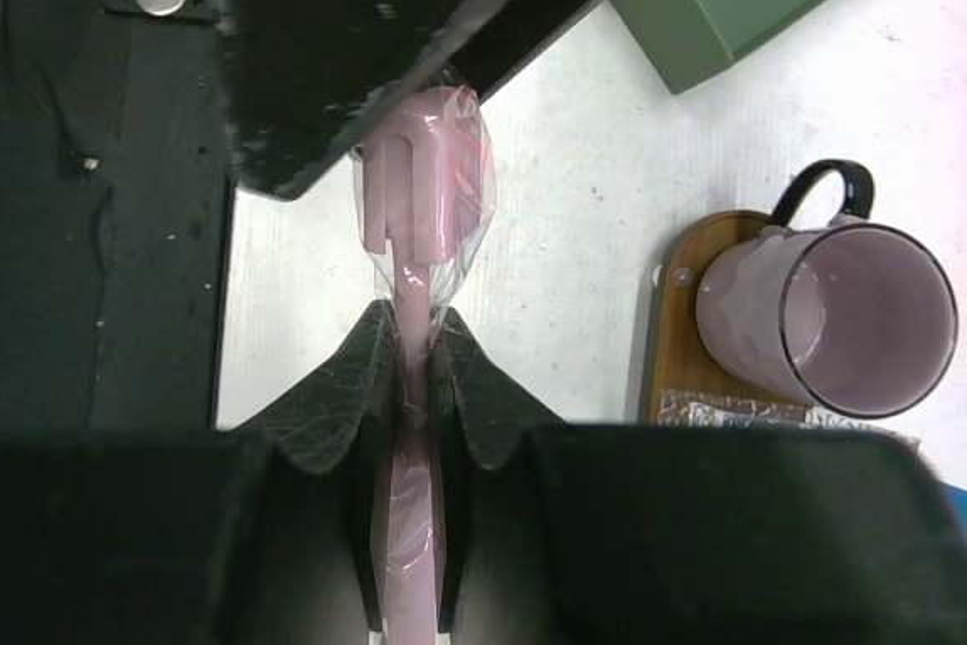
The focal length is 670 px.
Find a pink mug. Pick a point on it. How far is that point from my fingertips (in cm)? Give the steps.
Where the fingertips would meet: pixel (411, 322), depth ~ 14.9 cm
Pink mug: pixel (838, 317), depth ~ 36.5 cm
Ahead = object depth - fingertip depth = 36.5 - 14.9 = 21.6 cm
Right of the fingertips ~ 23.2 cm
Down from the fingertips ~ 2.5 cm
Distance = sqrt(ahead**2 + right**2 + down**2) = sqrt(21.6**2 + 23.2**2 + 2.5**2) = 31.8 cm
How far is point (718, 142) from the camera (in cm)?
41.8
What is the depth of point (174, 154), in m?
0.379
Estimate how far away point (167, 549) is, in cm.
3.0
